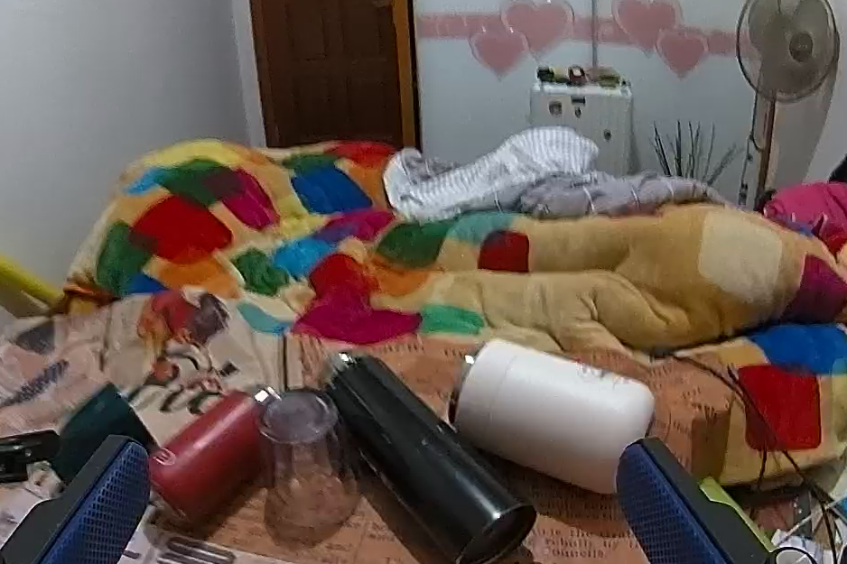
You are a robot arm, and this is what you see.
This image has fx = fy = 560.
**Question:** Point to a black flask, then give the depth in cm.
**Answer:** (432, 468), 34.0 centimetres

**Question:** Locate a red flask and estimate the distance from the camera (cm).
**Answer:** (207, 455), 37.6 centimetres

**Question:** Give the pixel coordinates of a white flask.
**Answer:** (553, 427)

**Question:** Give the pixel coordinates of the colourful quilt.
**Answer:** (485, 268)

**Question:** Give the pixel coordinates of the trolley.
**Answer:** not in view

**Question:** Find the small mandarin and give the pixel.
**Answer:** no small mandarin visible

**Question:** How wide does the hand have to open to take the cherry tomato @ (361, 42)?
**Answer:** no cherry tomato visible

